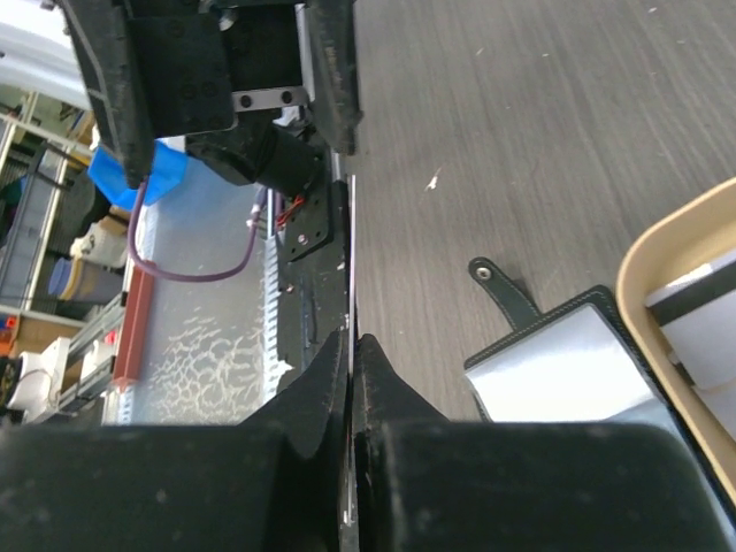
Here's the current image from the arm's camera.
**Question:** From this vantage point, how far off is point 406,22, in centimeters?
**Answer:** The depth is 52.1 centimeters.

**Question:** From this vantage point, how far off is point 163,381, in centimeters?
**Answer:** The depth is 67.3 centimeters.

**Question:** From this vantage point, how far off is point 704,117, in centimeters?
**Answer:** The depth is 28.4 centimeters.

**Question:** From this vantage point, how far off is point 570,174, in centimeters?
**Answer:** The depth is 33.3 centimeters.

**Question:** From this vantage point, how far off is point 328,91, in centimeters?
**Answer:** The depth is 18.6 centimeters.

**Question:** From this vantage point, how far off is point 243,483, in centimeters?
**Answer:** The depth is 3.2 centimeters.

